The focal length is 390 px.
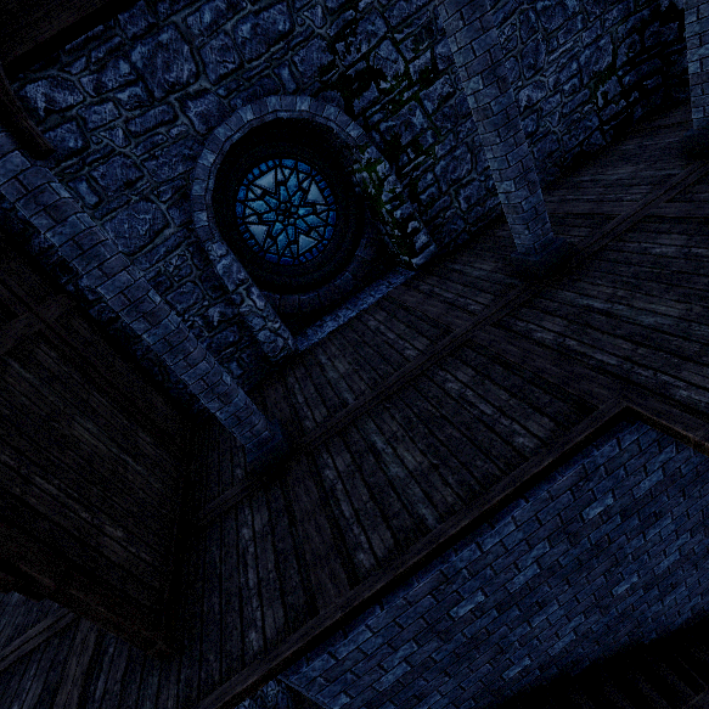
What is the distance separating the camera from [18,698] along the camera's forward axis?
169 inches

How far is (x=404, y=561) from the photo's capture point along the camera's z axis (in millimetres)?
3240

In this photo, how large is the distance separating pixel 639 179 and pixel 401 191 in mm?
3811

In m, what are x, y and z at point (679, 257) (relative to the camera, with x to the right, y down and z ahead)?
(3.72, -1.11, 4.50)

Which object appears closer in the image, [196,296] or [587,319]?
[587,319]

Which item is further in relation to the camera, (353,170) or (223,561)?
(353,170)

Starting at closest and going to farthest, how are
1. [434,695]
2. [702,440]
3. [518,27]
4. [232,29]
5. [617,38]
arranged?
[702,440], [434,695], [232,29], [518,27], [617,38]

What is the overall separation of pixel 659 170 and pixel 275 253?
6777mm

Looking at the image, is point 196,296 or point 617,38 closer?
point 196,296

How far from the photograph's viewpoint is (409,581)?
3.24 m

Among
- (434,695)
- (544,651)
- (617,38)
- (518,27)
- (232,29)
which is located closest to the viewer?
(434,695)

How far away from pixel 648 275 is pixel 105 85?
7.54 metres

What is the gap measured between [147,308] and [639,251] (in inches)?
232

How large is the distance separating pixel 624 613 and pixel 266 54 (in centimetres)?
891

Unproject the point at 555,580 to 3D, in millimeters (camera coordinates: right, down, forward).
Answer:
(1969, 2224, 3804)

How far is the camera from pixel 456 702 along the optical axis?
4033 millimetres

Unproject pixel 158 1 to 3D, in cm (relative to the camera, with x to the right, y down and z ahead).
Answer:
(-269, -484, 539)

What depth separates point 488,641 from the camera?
381 cm

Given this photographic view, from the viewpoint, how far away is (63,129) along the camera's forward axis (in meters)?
5.53

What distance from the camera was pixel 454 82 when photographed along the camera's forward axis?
6.92 meters

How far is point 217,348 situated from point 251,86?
4.29 m

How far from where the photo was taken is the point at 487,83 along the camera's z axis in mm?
4383

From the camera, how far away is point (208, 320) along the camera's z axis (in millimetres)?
7007
